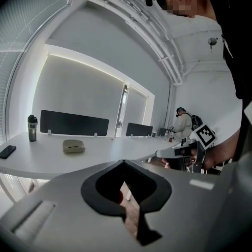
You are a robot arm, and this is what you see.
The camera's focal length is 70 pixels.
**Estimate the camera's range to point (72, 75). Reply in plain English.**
The image puts point (72, 75) at a depth of 76.2cm.

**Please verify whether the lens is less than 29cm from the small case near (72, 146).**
No

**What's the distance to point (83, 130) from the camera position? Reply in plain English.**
Point (83, 130) sits 82.9cm from the camera.

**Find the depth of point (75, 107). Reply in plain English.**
From where the picture was taken, point (75, 107) is about 88.6cm away.

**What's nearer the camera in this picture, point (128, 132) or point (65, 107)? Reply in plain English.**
Weighing point (128, 132) against point (65, 107) for camera distance, the nearer is point (65, 107).

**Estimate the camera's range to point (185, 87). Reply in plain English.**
From the viewpoint of this photo, point (185, 87) is 261.9cm away.

